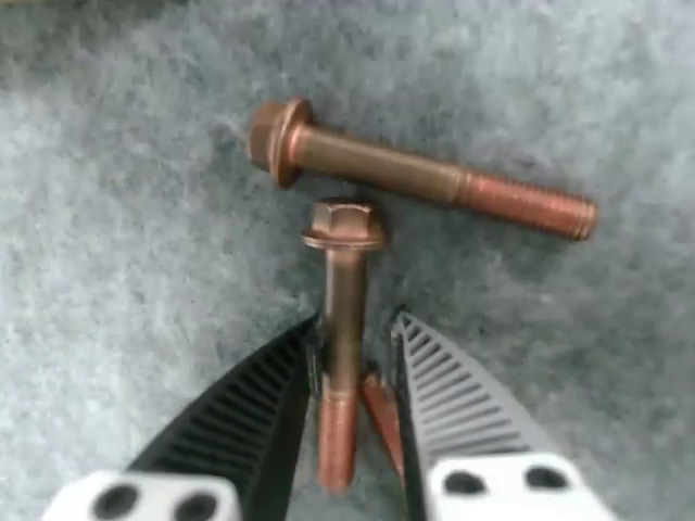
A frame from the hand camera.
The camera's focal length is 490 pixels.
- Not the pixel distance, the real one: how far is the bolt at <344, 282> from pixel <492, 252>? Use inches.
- They're about 1.2 in apart.
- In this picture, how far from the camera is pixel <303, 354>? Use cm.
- The camera is 10.9 cm from pixel <303, 354>.
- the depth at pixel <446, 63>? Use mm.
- 95 mm from the camera.
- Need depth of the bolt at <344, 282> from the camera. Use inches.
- Estimated at 4.1 in.
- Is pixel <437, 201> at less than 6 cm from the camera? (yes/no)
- No
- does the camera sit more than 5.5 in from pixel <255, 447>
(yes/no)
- No
